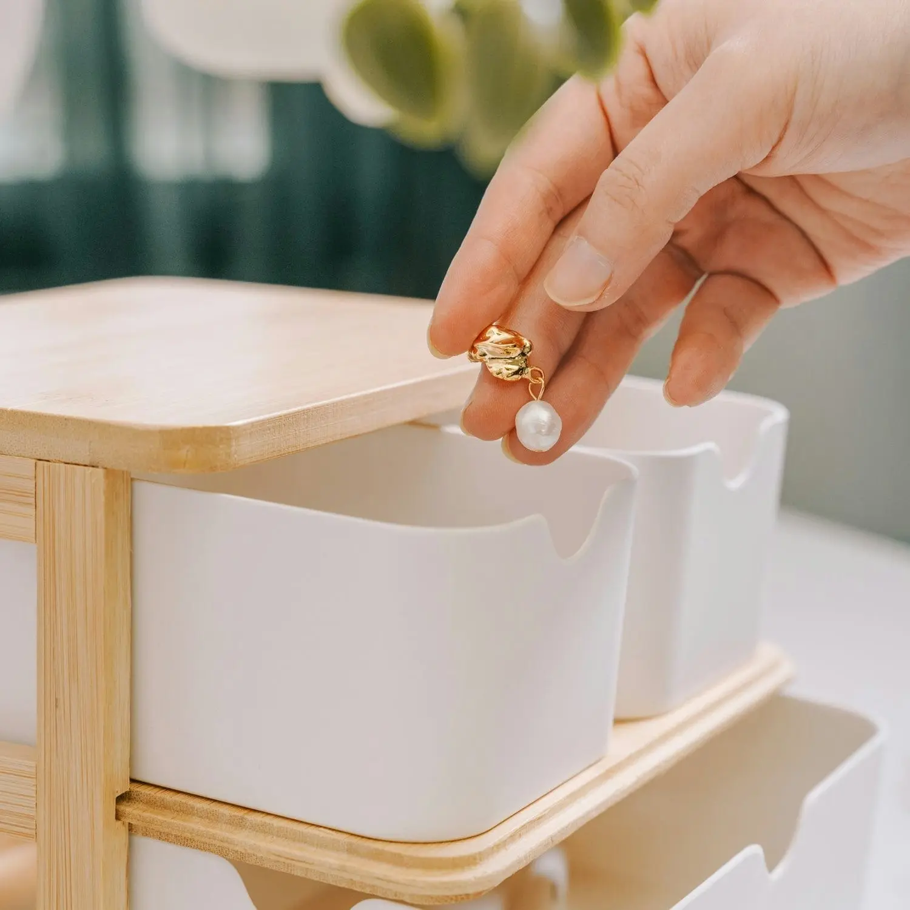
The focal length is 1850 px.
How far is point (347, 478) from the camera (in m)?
0.423
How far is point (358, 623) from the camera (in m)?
0.322
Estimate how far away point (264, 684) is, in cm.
32.7
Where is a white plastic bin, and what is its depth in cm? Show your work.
Pixel: (691, 536)
Endpoints: (677, 705), (702, 405)
Span in pixels = √((702 - 677)² + (705 - 405)²) = 301 px
True span ≈ 6.8 cm
Distance = focal length · true span / span in pixels = 1850 · 6.8 / 301 = 41.8 cm
